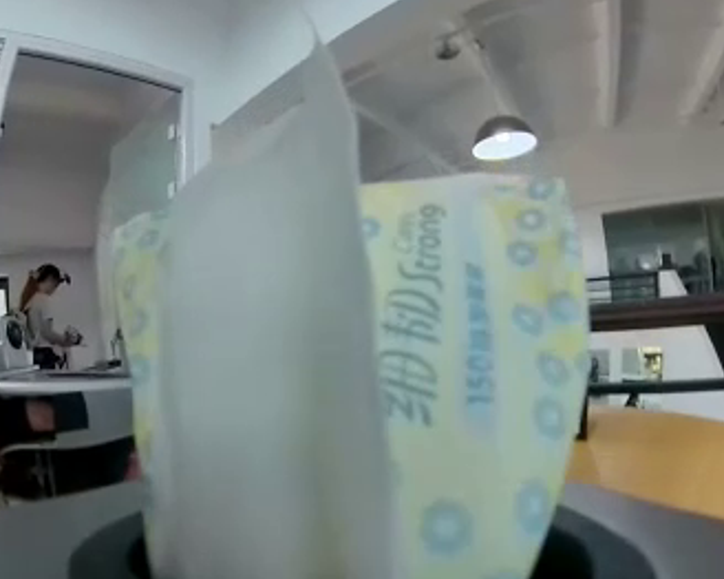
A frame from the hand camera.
<question>The spot at pixel x=107, y=51: more than 20 in from the lens or not?
[a] No
[b] Yes</question>
<answer>[b] Yes</answer>
<question>In this picture, how far from the camera is the spot at pixel x=365, y=7?
[a] 23.1 in
[b] 39.3 in</question>
<answer>[b] 39.3 in</answer>
<question>Find the difference in distance from the camera, the spot at pixel x=460, y=122 versus the spot at pixel x=581, y=25.
[a] 29.1 in
[b] 72.3 in
[c] 18.4 in
[d] 45.8 in</question>
<answer>[b] 72.3 in</answer>
